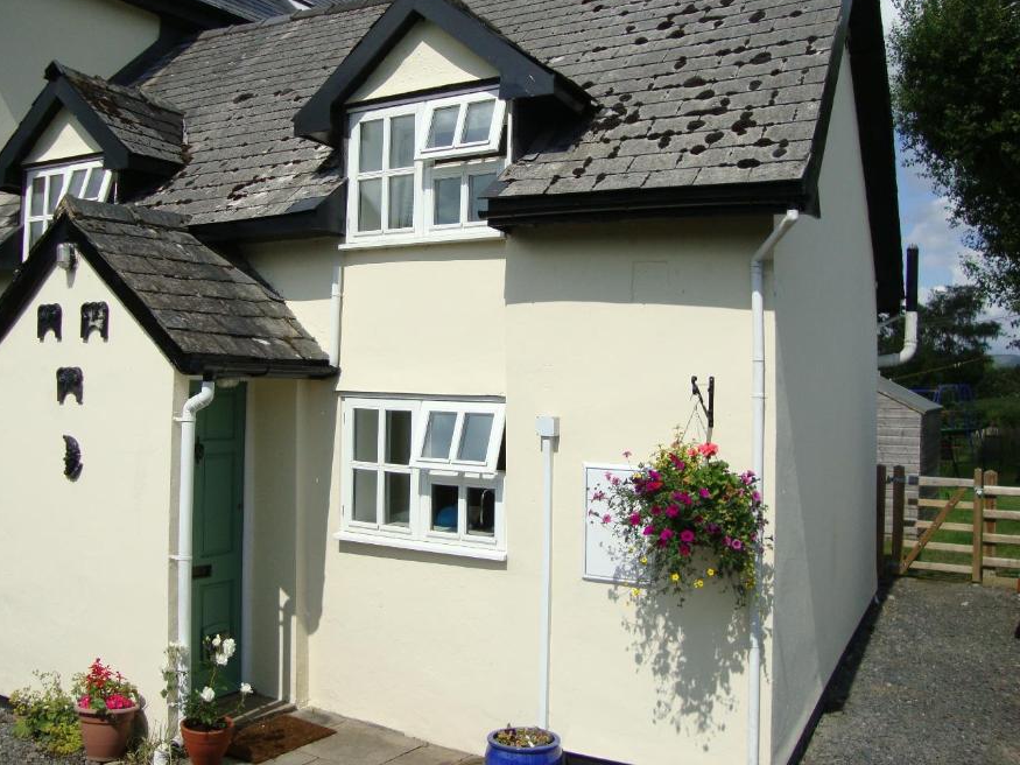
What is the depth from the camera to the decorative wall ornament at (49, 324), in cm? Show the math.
Edge pixels: (43, 304), (43, 341)
Real size parallel to the image plane ≈ 32.0 cm
Size in pixels = 341 - 304 = 37 px
Focal length ≈ 980 px
Distance from the camera = focal length * real size / size in pixels = 980 * 32.0 / 37 = 847.6 cm
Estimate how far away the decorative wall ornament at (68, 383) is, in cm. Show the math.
Edge pixels: (62, 367), (62, 404)
Real size parallel to the image plane ≈ 31.5 cm
Size in pixels = 404 - 367 = 37 px
Distance from the camera = focal length * real size / size in pixels = 980 * 31.5 / 37 = 834.3 cm
